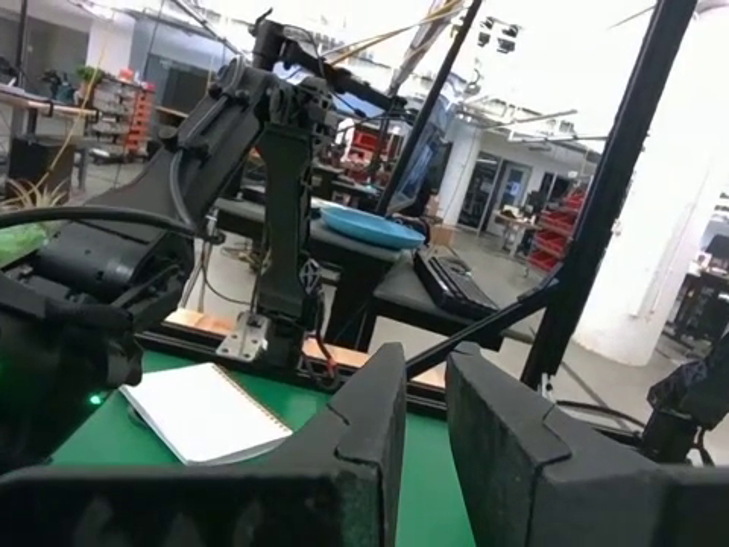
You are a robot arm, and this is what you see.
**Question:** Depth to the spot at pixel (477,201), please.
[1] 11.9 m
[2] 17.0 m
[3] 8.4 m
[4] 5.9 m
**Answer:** [4]

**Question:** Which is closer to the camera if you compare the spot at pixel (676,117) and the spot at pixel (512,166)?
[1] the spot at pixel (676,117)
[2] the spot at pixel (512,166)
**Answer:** [1]

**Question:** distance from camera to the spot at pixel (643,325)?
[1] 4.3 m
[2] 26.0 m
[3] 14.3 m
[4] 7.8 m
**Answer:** [1]

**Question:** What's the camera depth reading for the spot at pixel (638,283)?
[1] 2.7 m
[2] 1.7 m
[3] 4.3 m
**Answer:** [3]

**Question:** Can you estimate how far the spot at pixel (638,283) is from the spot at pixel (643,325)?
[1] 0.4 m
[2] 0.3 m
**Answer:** [1]

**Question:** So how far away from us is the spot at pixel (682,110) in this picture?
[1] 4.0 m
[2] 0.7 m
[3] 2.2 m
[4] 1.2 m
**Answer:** [1]

